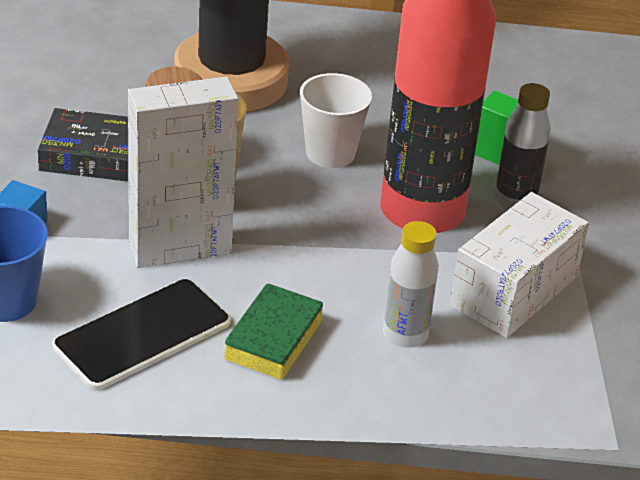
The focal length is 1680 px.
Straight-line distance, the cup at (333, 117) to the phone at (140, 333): 1.1 feet.
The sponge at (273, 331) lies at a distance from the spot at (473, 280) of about 0.6 feet.
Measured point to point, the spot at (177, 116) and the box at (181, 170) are 0.2 feet apart.
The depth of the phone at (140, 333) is 5.0 feet.
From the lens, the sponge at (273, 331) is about 5.0 feet away.
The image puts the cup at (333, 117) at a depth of 5.6 feet.
